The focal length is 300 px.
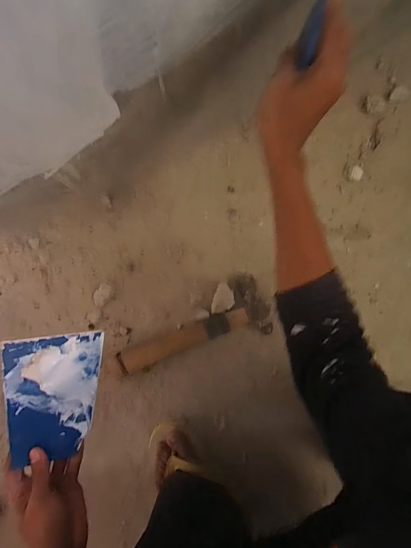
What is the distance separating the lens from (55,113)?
1.019 ft

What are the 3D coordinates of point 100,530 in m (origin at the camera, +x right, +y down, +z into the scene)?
(-0.179, 0.437, 0.511)

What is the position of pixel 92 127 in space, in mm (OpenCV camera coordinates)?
(-134, -175, 357)

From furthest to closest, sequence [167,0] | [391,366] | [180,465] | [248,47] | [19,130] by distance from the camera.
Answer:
[391,366]
[180,465]
[248,47]
[19,130]
[167,0]

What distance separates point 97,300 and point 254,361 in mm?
310

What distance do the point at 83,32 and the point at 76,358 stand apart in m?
0.320

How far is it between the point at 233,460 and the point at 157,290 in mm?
337

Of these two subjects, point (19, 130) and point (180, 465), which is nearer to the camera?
point (19, 130)

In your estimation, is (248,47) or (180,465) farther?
(180,465)

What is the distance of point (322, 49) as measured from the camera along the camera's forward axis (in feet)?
0.835

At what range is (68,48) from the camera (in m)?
0.247

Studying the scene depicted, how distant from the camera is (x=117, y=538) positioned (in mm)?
508

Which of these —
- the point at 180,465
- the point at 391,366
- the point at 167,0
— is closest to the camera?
the point at 167,0

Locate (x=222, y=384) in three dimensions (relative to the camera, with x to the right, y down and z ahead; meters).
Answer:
(0.031, 0.208, 0.564)

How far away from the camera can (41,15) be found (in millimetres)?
214

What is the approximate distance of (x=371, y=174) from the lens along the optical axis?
0.576 metres

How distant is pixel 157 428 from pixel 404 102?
2.495ft

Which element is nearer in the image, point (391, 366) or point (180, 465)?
point (180, 465)

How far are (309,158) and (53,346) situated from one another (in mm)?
541

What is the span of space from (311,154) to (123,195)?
0.370m

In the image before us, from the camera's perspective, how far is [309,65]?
0.262 metres

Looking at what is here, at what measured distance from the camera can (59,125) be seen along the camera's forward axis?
327 mm

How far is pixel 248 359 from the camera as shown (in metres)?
0.563
